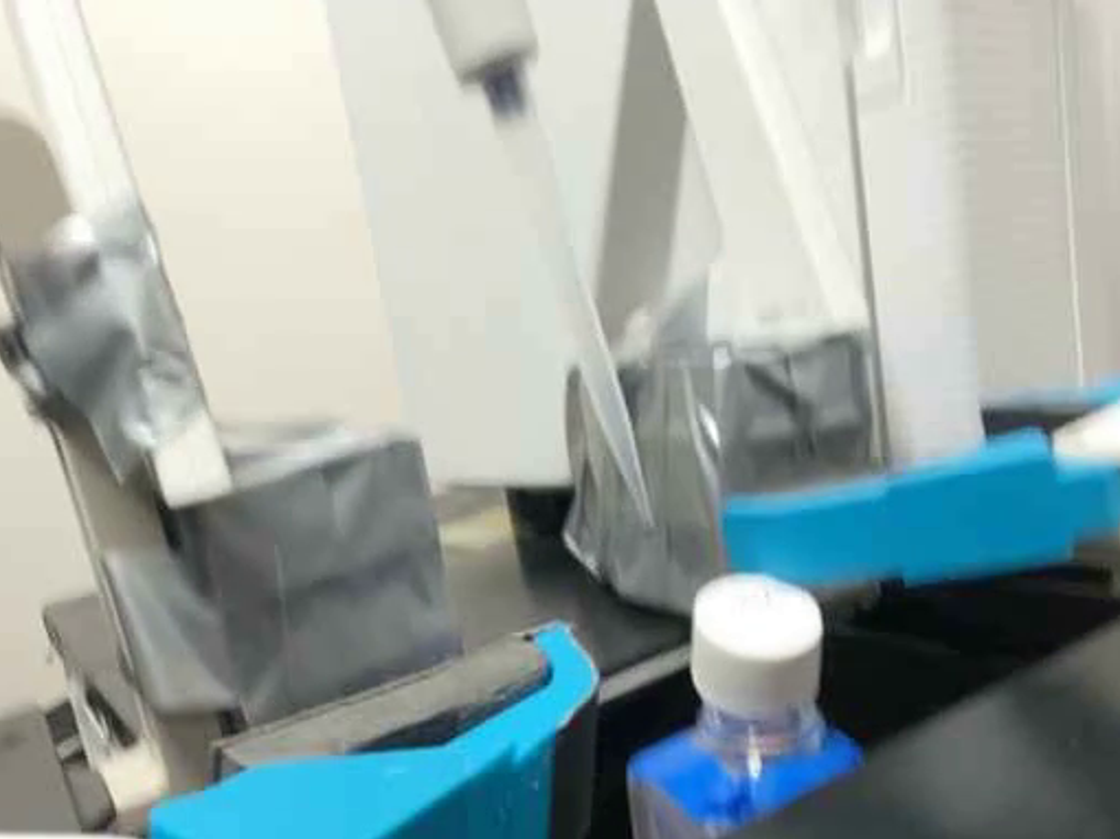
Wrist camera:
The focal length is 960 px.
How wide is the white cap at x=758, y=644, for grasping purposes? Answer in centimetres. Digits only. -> 3.8
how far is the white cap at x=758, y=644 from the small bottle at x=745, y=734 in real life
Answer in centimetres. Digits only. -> 3.7
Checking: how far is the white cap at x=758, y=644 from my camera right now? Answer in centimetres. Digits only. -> 28.6
